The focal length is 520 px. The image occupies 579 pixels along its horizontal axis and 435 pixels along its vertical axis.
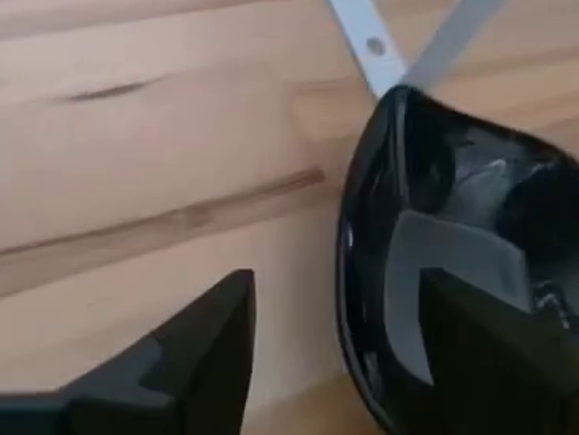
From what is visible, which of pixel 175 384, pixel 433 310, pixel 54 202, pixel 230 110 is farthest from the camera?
pixel 230 110

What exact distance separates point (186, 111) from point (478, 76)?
0.342 ft

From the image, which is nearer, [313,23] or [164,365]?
[164,365]

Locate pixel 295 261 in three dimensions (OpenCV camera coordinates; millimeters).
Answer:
(2, 12, 140)

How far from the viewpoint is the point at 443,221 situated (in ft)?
0.44

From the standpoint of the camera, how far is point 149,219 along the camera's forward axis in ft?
0.44

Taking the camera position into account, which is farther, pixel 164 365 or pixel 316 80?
pixel 316 80

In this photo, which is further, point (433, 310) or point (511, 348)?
point (433, 310)

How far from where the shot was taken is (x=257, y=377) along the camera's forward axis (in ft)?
0.42

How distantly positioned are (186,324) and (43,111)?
0.09 metres

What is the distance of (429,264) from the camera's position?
0.13m

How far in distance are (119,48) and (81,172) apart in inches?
1.63

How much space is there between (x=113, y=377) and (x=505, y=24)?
0.630 ft

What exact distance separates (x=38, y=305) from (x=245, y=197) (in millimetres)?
58

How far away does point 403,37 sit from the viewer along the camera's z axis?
0.18 metres

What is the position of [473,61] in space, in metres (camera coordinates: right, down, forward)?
(0.066, -0.056, 0.183)

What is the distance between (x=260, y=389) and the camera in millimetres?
127

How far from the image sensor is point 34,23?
147 mm

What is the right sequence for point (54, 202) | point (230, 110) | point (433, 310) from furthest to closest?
1. point (230, 110)
2. point (54, 202)
3. point (433, 310)

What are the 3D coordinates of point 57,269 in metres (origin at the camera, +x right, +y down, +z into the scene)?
(-0.056, 0.013, 0.126)

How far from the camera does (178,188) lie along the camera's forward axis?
0.14m

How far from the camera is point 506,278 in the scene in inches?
5.22

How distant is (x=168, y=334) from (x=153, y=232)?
0.203 ft
